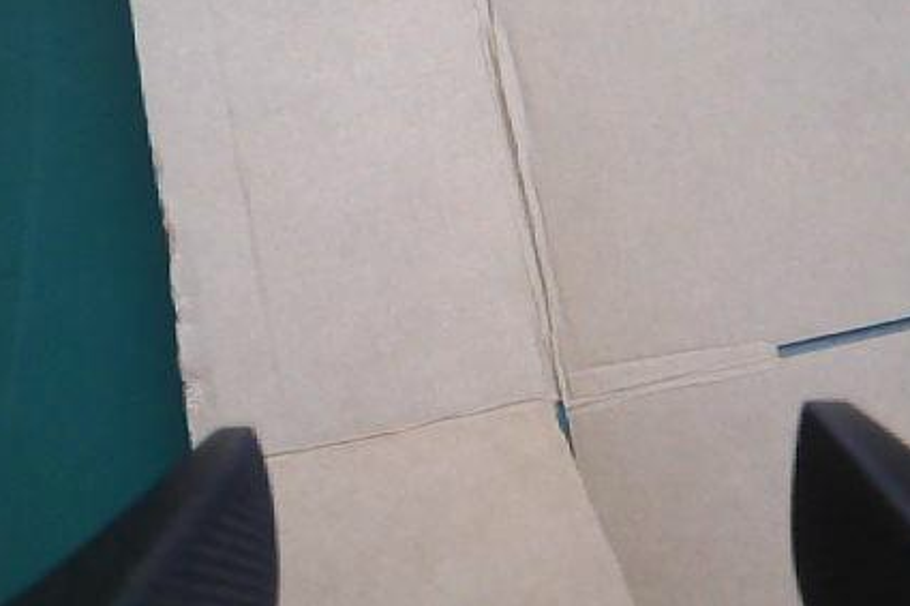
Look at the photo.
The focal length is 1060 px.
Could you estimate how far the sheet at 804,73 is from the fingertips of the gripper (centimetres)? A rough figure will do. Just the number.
22
